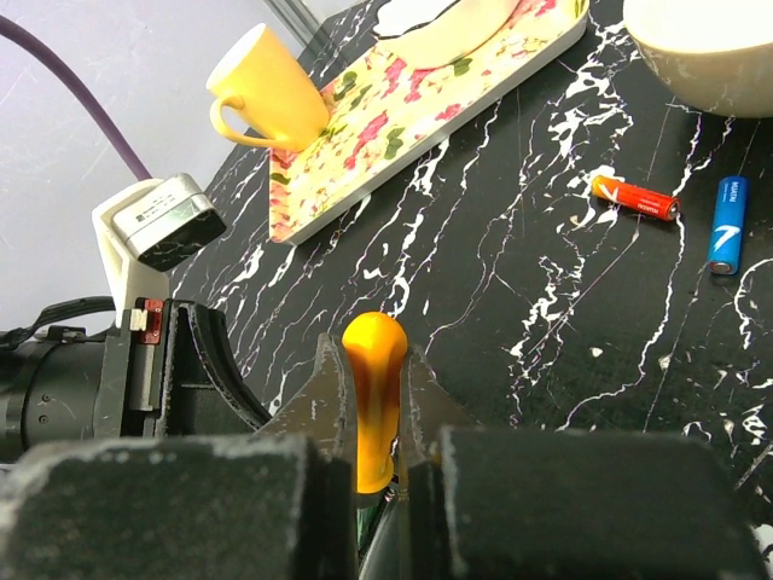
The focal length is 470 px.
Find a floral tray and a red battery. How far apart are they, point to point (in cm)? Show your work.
Floral tray: pixel (393, 111), depth ≈ 41.6 cm
Red battery: pixel (643, 199), depth ≈ 21.8 cm
Difference in the image plane ≈ 16.4 cm
Depth difference = 41.6 - 21.8 = 19.8 cm
Straight-line distance = sqrt(difference in the image plane^2 + depth difference^2) = sqrt(16.4^2 + 19.8^2) = 25.7 cm
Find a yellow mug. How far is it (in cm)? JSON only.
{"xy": [259, 79], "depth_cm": 42.8}
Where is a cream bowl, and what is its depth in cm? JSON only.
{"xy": [707, 47], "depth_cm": 17.2}
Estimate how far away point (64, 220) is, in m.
0.561
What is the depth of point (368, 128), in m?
0.425
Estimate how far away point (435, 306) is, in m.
0.274
